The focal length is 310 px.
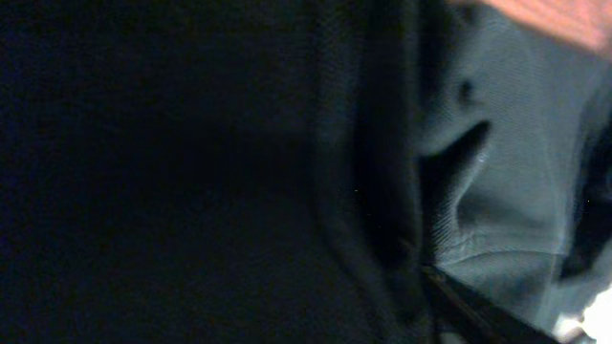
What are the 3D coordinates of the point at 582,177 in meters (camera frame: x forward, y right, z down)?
(0.218, 0.195, 0.004)

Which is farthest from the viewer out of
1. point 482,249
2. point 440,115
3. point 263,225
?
point 482,249

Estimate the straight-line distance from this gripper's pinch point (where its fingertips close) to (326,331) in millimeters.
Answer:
17

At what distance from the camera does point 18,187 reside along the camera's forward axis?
0.060m

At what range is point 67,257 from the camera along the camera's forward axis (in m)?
0.066

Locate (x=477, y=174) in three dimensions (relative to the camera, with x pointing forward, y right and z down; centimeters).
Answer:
(12.6, 6.9, 0.1)

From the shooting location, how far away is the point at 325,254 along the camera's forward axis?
92 mm

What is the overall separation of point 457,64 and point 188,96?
0.274ft

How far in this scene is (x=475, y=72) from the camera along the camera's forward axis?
0.108 meters

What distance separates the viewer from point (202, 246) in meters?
0.078

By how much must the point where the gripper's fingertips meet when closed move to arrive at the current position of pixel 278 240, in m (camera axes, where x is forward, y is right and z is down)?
(-0.009, -0.007, -0.015)

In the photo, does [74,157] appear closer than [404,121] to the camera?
Yes

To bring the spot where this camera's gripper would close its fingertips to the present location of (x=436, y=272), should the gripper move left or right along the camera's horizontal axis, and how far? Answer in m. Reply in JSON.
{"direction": "right", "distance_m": 0.037}

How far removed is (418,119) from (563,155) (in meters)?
0.154

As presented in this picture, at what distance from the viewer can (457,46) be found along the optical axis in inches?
3.85

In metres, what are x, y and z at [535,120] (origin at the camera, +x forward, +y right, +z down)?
(0.145, 0.107, -0.024)

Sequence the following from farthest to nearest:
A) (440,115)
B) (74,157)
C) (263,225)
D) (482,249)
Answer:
(482,249)
(440,115)
(263,225)
(74,157)

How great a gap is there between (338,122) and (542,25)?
0.108 meters

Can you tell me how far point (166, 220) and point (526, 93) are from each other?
0.148 m

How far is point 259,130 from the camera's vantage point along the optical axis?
0.255 feet

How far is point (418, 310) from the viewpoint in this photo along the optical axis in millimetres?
102

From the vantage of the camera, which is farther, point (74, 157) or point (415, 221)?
point (415, 221)

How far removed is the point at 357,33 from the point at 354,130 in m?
0.026

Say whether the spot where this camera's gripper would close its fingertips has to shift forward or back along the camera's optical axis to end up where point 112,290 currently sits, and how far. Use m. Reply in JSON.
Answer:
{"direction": "back", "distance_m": 0.024}

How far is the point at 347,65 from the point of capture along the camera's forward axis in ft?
0.275
